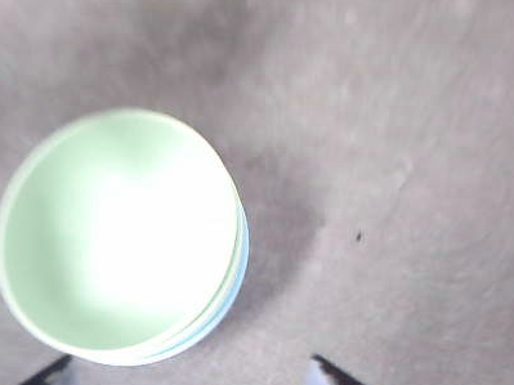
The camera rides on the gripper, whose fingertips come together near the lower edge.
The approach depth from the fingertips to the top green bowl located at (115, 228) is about 0.25 m.
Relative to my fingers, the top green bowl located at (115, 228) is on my left.
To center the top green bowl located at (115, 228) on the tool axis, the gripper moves 0.05 m to the left and 0.05 m down.
